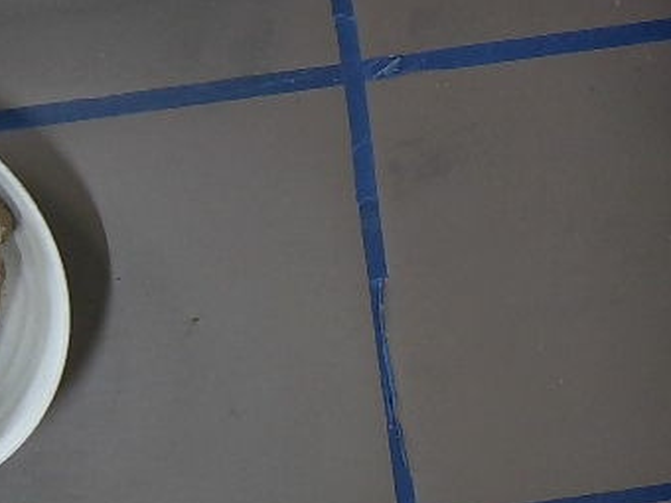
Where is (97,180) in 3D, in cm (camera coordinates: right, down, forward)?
(-11.3, -3.4, 44.6)

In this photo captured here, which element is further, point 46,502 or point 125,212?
point 46,502

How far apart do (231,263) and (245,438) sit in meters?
0.092

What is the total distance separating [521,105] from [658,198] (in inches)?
3.24

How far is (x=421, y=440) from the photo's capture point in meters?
0.471

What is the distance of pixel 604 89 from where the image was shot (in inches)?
17.03

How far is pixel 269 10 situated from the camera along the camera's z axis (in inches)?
16.87

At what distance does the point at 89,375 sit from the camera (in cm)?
46.6

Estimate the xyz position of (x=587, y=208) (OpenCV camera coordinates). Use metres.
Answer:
(0.124, -0.021, 0.444)

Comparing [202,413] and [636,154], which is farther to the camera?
[202,413]

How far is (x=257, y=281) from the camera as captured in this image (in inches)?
17.91

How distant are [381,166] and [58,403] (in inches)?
7.90

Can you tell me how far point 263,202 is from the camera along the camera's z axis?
447mm

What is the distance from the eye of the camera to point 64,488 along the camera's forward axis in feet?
1.571

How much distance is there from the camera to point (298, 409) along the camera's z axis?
1.536 feet

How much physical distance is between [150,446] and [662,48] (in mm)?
320

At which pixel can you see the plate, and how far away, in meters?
[46, 346], 0.445 meters
